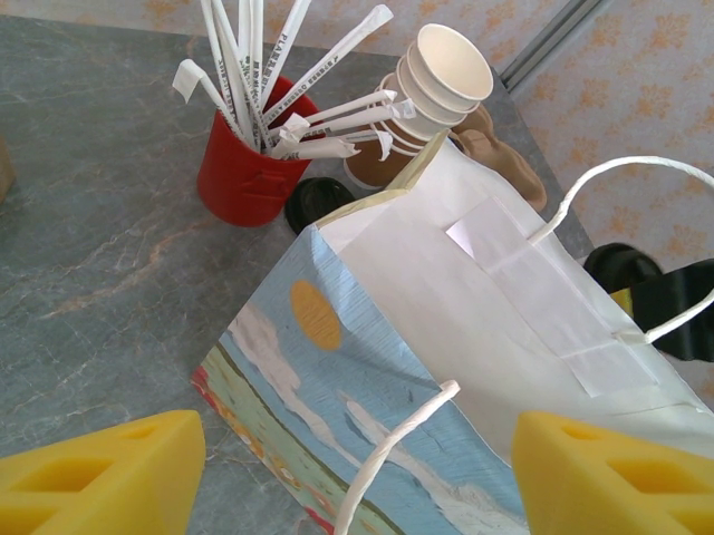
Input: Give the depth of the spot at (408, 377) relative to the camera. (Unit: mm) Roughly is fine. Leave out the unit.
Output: 154
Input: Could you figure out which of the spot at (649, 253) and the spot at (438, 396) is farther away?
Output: spot at (649, 253)
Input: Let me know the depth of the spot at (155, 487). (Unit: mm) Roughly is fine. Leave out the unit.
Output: 73
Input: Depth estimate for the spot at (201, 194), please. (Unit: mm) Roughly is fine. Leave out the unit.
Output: 435
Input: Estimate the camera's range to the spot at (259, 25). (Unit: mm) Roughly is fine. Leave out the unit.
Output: 344
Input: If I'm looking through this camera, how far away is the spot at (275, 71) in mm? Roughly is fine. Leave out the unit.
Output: 383
